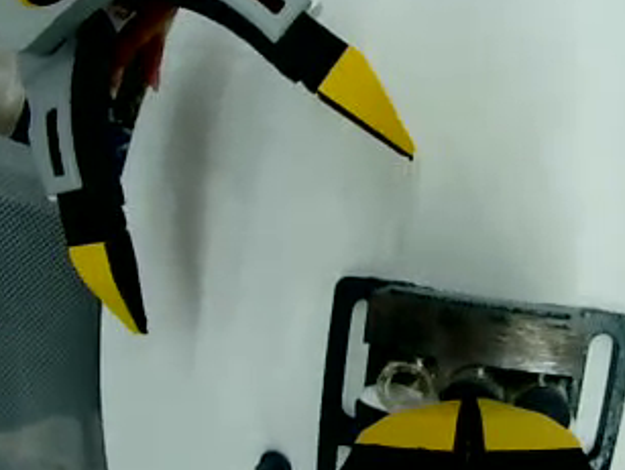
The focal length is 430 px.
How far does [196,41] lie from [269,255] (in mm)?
165

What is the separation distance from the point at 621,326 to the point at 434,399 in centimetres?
8.8

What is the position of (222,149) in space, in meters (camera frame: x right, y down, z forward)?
(-0.055, -0.048, 0.251)

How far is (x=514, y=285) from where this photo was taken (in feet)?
0.567

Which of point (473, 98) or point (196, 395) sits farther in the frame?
point (196, 395)

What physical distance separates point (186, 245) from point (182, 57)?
0.432 ft

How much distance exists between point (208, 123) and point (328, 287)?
129mm

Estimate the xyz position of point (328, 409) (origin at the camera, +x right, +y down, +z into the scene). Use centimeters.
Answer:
(0.3, 8.5, 20.1)

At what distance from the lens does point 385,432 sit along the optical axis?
0.091 meters

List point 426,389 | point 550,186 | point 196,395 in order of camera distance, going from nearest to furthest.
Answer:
point 426,389 → point 550,186 → point 196,395

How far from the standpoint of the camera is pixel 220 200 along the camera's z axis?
0.246 meters

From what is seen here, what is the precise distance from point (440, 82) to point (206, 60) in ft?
0.530

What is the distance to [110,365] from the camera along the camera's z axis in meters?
0.281

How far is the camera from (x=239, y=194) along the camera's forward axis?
24.1cm

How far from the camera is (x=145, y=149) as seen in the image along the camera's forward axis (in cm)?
28.4

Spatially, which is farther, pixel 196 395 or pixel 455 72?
pixel 196 395

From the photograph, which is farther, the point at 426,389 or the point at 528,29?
the point at 528,29

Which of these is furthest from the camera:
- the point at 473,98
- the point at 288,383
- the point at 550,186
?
the point at 288,383

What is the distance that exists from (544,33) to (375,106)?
0.357ft

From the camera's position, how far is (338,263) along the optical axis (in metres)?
0.210

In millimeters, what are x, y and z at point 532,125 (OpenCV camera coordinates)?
(100, -51, 176)

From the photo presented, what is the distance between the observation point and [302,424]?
0.692 feet

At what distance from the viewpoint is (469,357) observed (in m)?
0.137
